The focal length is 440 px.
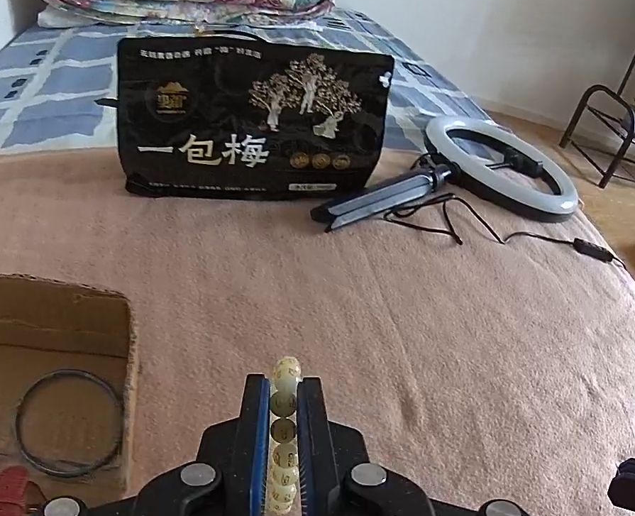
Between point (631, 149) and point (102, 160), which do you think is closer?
point (102, 160)

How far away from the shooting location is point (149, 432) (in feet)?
0.756

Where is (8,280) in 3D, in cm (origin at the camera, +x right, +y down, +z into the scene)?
(-17.7, 1.1, 20.7)

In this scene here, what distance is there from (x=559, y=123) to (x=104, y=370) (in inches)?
94.52

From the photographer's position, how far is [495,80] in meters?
1.765

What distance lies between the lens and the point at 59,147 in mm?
419

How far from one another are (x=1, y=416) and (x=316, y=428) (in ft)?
0.731

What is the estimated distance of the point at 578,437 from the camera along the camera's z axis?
0.292m

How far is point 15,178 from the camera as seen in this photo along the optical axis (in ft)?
1.160

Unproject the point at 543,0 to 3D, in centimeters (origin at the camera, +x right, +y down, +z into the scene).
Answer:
(101.6, -113.2, 149.2)

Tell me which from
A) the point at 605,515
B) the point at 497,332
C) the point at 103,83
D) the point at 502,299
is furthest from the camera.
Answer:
the point at 103,83

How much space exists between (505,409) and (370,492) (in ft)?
0.898

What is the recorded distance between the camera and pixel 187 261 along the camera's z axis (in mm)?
335

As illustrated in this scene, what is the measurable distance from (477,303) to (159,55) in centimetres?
34.4

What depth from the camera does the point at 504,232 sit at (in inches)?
18.89

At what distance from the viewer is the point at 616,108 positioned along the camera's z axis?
1685mm

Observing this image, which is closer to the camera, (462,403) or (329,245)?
(462,403)

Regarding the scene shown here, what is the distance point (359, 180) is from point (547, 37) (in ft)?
6.072

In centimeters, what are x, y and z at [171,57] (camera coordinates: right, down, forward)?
(-11.2, -16.1, 30.8)

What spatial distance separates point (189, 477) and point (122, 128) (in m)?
0.326

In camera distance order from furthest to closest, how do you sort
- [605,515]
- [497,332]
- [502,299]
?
[502,299] > [497,332] > [605,515]

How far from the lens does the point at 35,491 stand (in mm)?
158
